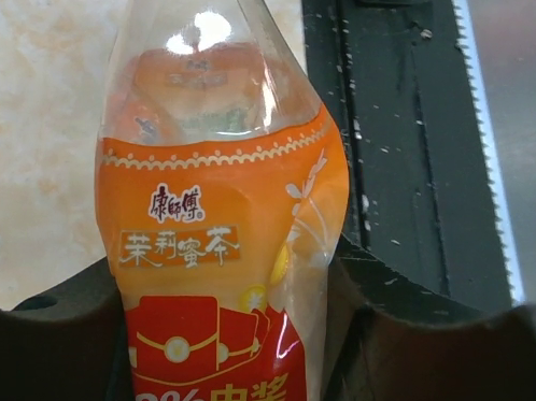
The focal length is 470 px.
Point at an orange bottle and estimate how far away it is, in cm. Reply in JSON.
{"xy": [223, 173], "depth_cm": 8.5}
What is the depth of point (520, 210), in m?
0.397
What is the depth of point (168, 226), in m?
0.083
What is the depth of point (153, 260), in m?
0.082
